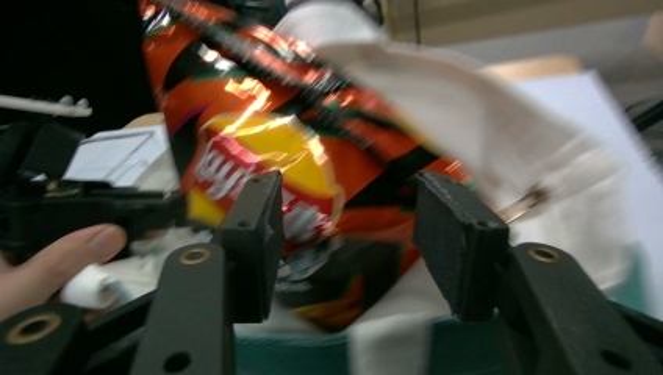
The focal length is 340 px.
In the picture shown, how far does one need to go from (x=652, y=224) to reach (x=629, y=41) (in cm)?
220.7

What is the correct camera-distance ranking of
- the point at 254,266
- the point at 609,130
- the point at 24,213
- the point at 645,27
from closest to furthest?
the point at 254,266, the point at 24,213, the point at 609,130, the point at 645,27

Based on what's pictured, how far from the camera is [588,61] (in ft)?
5.693

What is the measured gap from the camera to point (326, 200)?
0.153m

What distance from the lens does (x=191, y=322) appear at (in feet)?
0.174

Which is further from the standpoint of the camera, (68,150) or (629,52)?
(629,52)

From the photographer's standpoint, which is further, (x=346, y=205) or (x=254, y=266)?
(x=346, y=205)

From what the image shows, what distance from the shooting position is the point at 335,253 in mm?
154

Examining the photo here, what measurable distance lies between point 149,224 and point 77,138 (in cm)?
6.6

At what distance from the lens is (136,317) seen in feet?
0.215

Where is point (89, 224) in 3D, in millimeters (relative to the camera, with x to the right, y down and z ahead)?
(-143, 22, 200)

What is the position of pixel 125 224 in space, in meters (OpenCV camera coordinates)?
(-0.128, 0.023, 0.211)

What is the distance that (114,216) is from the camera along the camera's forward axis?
0.675 feet

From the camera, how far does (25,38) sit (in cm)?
113.8

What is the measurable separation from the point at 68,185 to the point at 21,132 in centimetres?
3.8

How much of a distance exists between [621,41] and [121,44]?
242.8 cm

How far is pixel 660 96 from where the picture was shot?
138.6 cm

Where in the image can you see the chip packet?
(290, 147)
